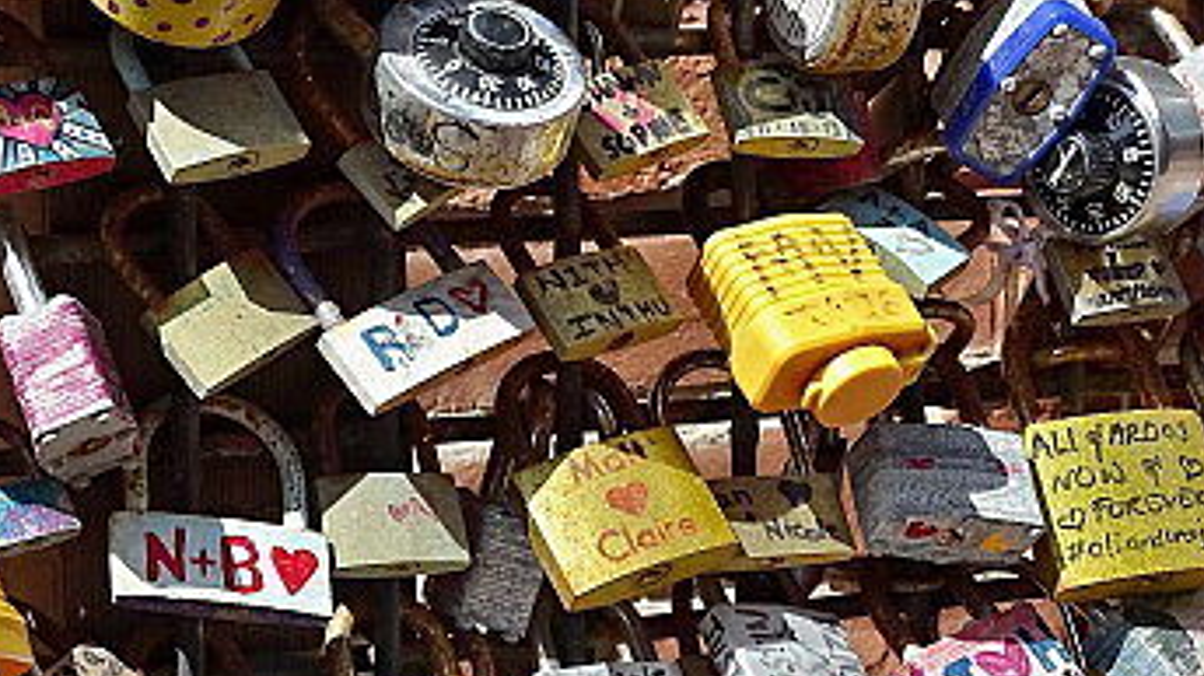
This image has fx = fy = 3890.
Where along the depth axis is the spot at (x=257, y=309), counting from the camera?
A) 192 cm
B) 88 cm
B) 88 cm
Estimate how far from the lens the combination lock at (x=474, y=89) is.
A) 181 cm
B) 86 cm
B) 86 cm
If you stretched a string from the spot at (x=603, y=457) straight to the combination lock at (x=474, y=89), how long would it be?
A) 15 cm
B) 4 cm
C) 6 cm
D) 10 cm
D) 10 cm
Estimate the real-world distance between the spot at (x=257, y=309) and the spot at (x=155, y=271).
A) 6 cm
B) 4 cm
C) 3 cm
B) 4 cm
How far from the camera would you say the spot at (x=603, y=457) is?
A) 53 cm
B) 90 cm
B) 90 cm
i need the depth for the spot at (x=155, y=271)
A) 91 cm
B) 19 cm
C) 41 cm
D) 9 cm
A) 91 cm
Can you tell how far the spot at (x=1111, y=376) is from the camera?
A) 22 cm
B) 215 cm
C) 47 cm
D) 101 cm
D) 101 cm
